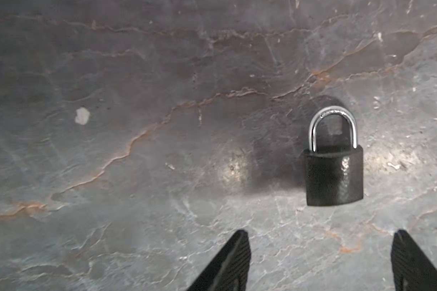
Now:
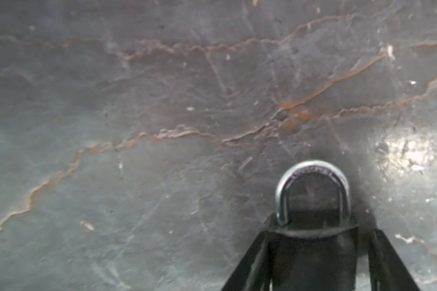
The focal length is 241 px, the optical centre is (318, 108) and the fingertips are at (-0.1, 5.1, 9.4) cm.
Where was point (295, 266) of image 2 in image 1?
[322, 179]
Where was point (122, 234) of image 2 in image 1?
[195, 171]
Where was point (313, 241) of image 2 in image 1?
[334, 159]
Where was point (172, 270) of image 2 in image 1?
[230, 200]
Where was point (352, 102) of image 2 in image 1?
[357, 69]
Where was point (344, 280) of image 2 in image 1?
[355, 189]
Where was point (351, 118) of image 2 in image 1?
[356, 80]
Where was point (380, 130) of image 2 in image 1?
[375, 88]
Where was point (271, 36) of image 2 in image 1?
[306, 27]
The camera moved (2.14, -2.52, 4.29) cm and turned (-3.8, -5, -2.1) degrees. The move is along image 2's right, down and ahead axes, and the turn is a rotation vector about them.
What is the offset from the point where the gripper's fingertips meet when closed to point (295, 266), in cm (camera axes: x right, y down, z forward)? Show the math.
Match in image 1: (322, 179)
Lens distortion: small
Without the rotation = (322, 179) rotated by (3.8, 5, 2.1) degrees = (341, 163)
Parallax in y = 163 − 266 = -103 px
Pixels from centre = 163 − 108 = 55 px
Depth = (focal length × move down − pixels from centre × move ahead) ÷ parallax = (241 × (-2.52) − 55 × 4.29) ÷ (-103) = (-607.32 − 235.95) ÷ (-103) = -843.27 ÷ (-103) = 8.2 cm
Right of the camera ≈ -0.8 cm
Down from the camera ≈ 5.0 cm
Offset = (right, down, depth) − fingertips = (-0.8, 5.0, 8.2) − (-0.1, 5.1, 9.4) = (-0.7, -0.1, -1.2) cm
Is that point where the fingertips would close? yes
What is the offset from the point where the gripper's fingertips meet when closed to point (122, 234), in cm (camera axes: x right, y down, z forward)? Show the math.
Match in image 1: (195, 171)
Lens distortion: small
Without the rotation = (195, 171) rotated by (3.8, 5, 2.1) degrees = (220, 148)
Parallax in x = 220 − 122 = 98 px
Pixels from centre = 220 − 318 = -98 px
Depth = (focal length × move right − pixels from centre × move ahead) ÷ parallax = (241 × 2.14 − (-98) × 4.29) ÷ 98 = (515.74 − (-420.42)) ÷ 98 = 936.16 ÷ 98 = 9.6 cm
Right of the camera ≈ -7.8 cm
Down from the camera ≈ 4.7 cm
Offset = (right, down, depth) − fingertips = (-7.8, 4.7, 9.6) − (-0.1, 5.1, 9.4) = (-7.7, -0.4, 0.2) cm
Is that point where the fingertips would close? no
